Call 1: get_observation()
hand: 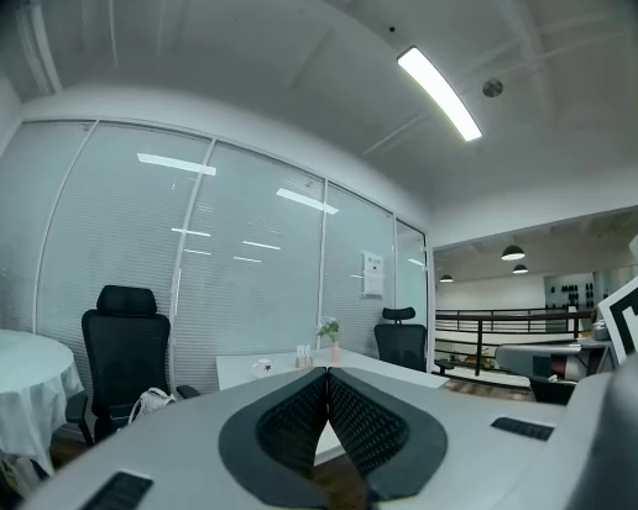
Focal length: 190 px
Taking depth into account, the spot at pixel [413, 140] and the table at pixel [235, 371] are 3427 millimeters apart.
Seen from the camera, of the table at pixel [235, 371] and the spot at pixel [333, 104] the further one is the spot at pixel [333, 104].
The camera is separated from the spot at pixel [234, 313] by 1196 millimeters.
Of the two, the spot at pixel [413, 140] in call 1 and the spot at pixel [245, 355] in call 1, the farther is the spot at pixel [413, 140] in call 1.
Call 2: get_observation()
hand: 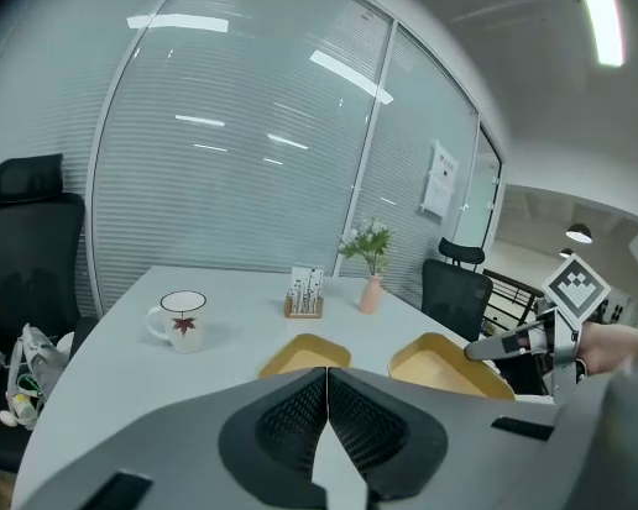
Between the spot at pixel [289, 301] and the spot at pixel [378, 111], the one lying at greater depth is the spot at pixel [378, 111].
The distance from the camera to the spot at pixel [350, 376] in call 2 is 86 millimeters.
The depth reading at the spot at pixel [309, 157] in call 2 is 746 millimeters.
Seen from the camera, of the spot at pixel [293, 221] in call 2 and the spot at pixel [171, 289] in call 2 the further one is the spot at pixel [293, 221] in call 2.
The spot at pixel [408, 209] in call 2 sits 1061 millimeters from the camera.
